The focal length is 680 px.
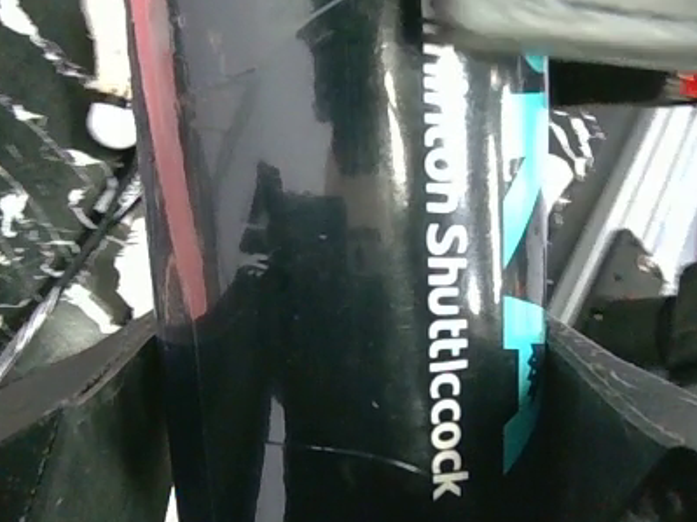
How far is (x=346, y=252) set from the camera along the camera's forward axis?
8.9 centimetres

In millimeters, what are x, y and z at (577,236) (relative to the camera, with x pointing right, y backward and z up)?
(193, -570, 21)

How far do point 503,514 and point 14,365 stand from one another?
11.27 inches

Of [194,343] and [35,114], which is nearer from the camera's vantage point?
[194,343]

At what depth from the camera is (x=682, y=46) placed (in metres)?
0.08

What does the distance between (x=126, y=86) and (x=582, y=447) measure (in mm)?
317

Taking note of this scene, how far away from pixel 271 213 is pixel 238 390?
26 millimetres

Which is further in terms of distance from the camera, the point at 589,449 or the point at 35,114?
the point at 35,114

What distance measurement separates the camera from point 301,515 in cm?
9.8

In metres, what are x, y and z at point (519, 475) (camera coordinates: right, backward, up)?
(0.021, -0.083, -0.026)

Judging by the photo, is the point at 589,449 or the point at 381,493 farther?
the point at 381,493

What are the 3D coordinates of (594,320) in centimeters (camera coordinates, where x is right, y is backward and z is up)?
(19.4, -53.4, -4.6)

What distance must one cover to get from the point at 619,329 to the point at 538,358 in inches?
17.41

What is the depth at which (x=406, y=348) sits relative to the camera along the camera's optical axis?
9.3 cm

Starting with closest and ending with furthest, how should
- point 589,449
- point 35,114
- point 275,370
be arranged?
1. point 589,449
2. point 275,370
3. point 35,114

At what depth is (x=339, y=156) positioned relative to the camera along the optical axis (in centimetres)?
8.6

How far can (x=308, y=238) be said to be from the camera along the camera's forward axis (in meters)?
0.09

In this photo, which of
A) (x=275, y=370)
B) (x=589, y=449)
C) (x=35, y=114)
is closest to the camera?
(x=589, y=449)

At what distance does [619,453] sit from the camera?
0.07 m

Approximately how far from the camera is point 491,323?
0.319 ft

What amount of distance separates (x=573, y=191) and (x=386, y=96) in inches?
20.46

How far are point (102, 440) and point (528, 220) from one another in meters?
0.06

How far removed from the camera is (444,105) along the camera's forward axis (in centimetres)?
8.6
